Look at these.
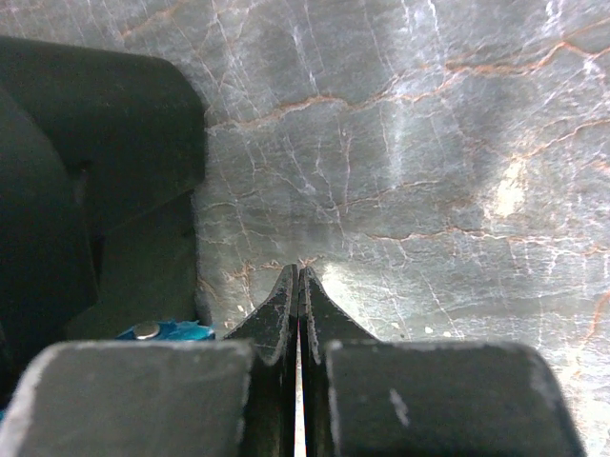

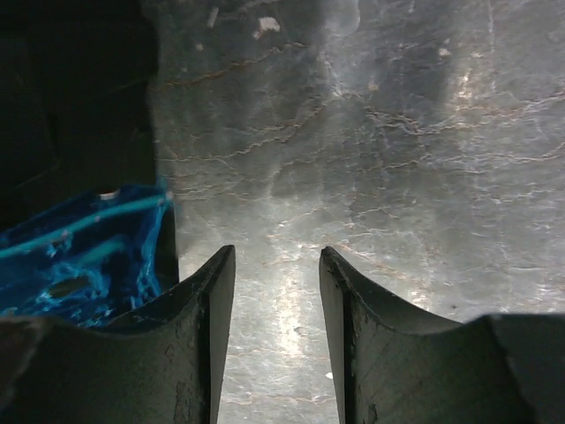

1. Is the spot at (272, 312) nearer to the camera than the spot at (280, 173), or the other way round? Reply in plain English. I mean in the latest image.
That would be the spot at (280, 173).
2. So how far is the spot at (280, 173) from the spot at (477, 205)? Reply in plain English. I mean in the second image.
About 8.5 cm.
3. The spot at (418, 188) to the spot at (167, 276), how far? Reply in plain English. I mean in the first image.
About 10.7 cm apart.
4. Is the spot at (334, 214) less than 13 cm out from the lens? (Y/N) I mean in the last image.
N.
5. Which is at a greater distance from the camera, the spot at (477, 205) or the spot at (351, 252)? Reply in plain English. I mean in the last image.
The spot at (351, 252), I'd say.
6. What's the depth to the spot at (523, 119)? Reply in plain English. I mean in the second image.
I'd estimate 12.1 cm.
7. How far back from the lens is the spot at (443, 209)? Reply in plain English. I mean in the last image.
About 14.7 cm from the camera.
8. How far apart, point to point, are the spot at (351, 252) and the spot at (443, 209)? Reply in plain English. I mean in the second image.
4.7 cm or so.
